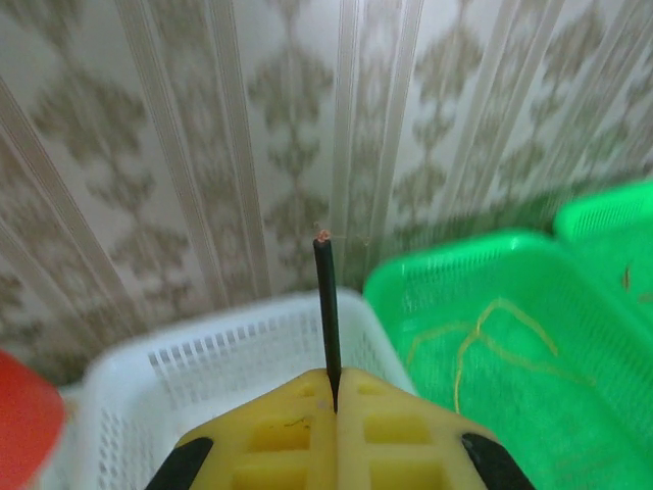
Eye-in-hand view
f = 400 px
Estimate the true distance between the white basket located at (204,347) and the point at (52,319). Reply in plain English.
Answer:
The distance of the white basket located at (204,347) from the point at (52,319) is about 15.0 centimetres.
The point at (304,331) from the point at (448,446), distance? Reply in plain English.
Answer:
Straight-line distance, the point at (304,331) to the point at (448,446): 36.1 centimetres.
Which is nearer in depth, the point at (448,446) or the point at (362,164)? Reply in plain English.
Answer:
Measured from the camera, the closer of the point at (448,446) and the point at (362,164) is the point at (448,446).
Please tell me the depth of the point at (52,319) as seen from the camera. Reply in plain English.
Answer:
The point at (52,319) lies at roughly 37.9 centimetres from the camera.
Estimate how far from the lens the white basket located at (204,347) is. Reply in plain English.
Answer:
The white basket located at (204,347) has a depth from the camera of 38.0 centimetres.
